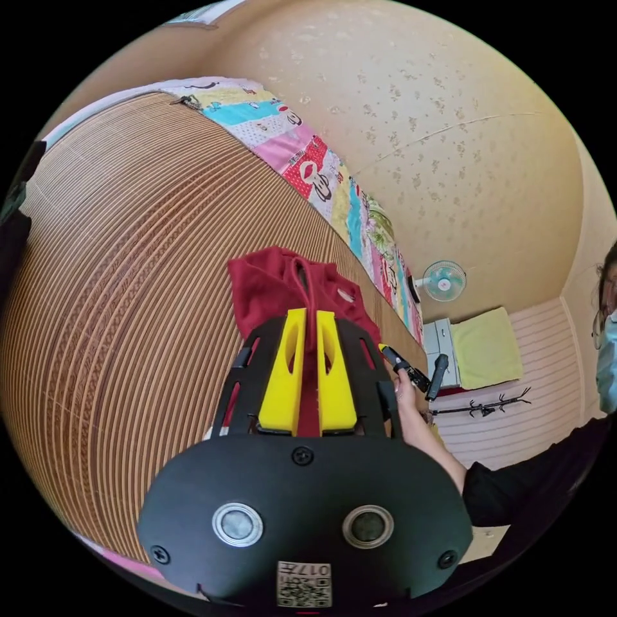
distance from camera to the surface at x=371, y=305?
~59.8 cm
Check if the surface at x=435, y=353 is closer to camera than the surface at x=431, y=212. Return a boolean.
False
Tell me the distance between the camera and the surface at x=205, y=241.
~20.8 cm
